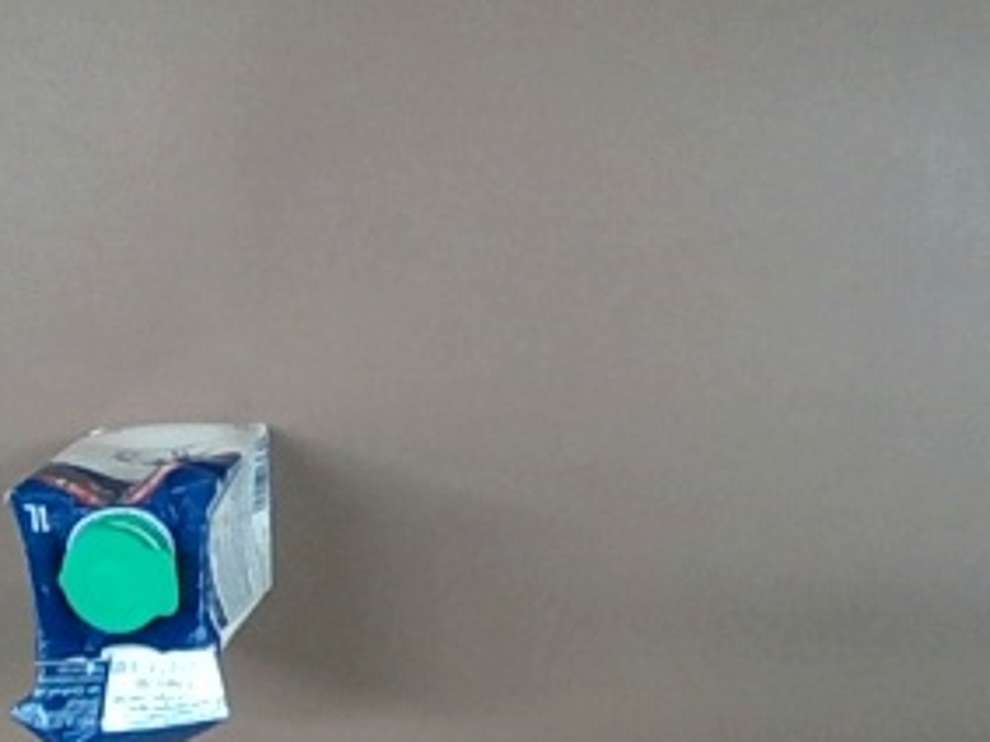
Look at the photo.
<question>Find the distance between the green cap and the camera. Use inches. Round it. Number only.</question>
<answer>15</answer>
